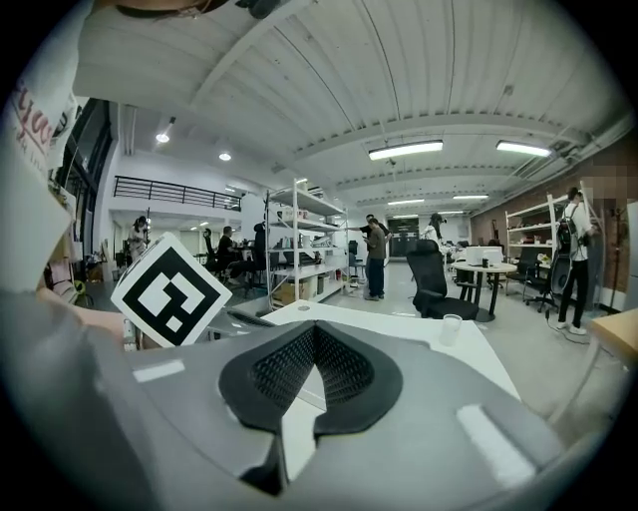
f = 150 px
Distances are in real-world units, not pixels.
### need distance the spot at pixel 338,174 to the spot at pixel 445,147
2.2 meters.

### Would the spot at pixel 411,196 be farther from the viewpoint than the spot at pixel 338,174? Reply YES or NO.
YES.

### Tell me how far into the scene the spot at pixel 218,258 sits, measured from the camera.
2.4 meters.

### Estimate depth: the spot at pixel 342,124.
1.7 meters.

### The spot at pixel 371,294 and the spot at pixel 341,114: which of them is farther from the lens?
The spot at pixel 371,294.

